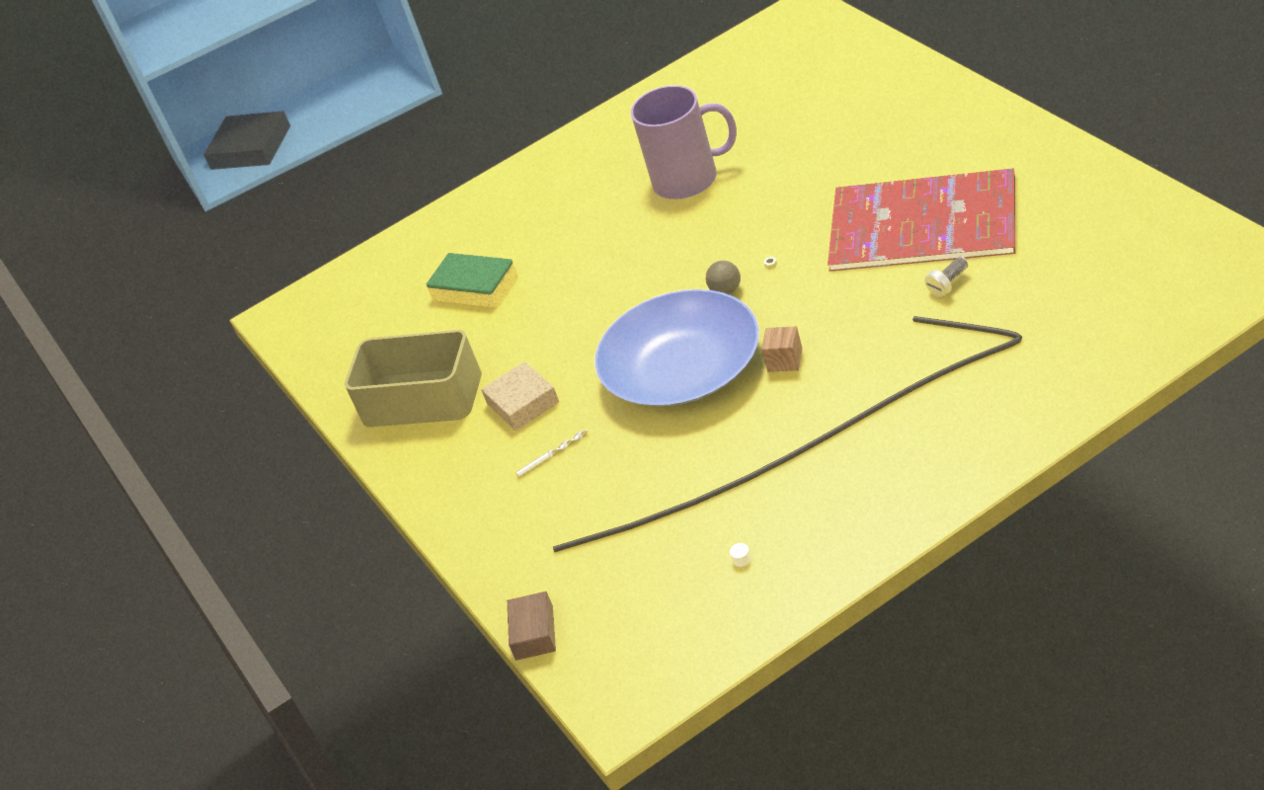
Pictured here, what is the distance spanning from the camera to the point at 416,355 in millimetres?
2079

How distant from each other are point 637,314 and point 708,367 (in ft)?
0.373

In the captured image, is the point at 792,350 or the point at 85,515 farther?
the point at 85,515

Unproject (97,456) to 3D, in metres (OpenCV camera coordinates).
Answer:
(-0.940, 0.109, 3.228)

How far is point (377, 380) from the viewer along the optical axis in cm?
210.7

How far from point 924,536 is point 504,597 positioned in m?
0.417

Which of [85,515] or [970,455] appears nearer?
[970,455]

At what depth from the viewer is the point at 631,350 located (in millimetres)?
2024

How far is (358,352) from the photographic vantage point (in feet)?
6.772

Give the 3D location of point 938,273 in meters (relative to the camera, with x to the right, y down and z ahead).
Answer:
(0.327, -0.130, 1.961)

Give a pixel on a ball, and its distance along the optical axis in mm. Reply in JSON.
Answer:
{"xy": [723, 276], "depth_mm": 2040}

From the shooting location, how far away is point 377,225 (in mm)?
3529

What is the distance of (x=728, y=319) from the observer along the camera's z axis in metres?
2.012

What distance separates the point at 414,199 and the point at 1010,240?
70.17 inches

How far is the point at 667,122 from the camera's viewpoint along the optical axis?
2238mm

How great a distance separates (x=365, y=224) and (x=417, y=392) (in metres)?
1.595

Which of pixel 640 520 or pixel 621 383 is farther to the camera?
pixel 621 383

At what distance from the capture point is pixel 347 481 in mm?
3018
